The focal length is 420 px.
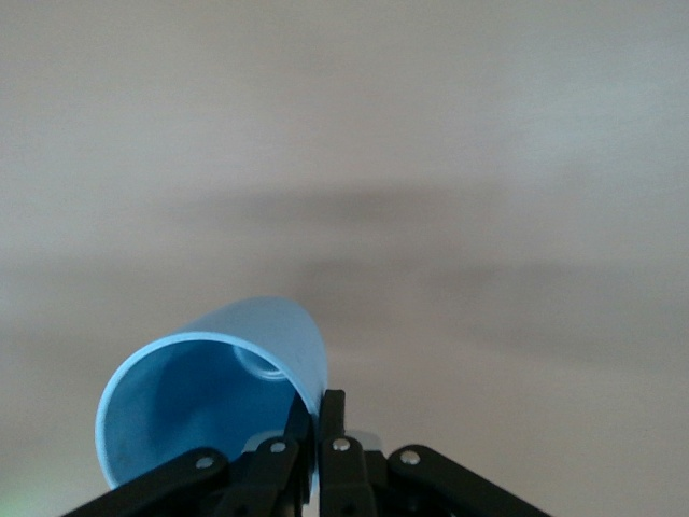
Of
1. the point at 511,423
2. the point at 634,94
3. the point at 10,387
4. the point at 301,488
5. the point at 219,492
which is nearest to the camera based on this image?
the point at 219,492

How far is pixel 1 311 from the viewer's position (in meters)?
0.514

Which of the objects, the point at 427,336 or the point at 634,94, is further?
the point at 427,336

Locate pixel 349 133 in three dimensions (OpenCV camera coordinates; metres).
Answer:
(0.002, -0.102, 0.334)

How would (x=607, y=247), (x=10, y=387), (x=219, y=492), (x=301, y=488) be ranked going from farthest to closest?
(x=10, y=387) → (x=607, y=247) → (x=301, y=488) → (x=219, y=492)

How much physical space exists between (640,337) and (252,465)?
311mm

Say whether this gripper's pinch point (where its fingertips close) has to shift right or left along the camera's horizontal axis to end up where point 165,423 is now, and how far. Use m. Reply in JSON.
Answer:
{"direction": "left", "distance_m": 0.065}

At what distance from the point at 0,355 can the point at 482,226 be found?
612 mm

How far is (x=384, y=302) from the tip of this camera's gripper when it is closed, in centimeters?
20.0

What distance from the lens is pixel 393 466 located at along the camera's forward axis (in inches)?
4.23

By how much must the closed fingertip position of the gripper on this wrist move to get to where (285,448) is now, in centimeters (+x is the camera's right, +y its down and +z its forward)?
(-0.6, -0.7, -4.8)

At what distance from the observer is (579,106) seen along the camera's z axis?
0.927 feet

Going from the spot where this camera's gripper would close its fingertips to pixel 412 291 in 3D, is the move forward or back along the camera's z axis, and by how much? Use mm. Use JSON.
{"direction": "forward", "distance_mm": 184}

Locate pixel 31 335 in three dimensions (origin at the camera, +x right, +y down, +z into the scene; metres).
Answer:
(-0.388, 0.093, 0.507)

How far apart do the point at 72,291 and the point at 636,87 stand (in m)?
0.559

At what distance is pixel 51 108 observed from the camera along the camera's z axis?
41.8 cm

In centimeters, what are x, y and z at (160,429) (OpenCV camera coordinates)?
(-7.6, 6.9, 16.9)

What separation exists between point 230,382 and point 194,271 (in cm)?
21.9

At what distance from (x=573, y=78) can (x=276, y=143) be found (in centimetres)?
22.8

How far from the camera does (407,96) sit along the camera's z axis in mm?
314

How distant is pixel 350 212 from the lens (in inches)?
13.73

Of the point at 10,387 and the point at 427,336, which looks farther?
the point at 10,387

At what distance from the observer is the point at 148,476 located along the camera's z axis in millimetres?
104

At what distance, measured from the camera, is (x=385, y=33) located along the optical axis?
30.9 cm

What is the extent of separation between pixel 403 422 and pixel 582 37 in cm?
33.2

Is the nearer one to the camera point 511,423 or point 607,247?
point 607,247

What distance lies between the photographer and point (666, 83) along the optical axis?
266mm
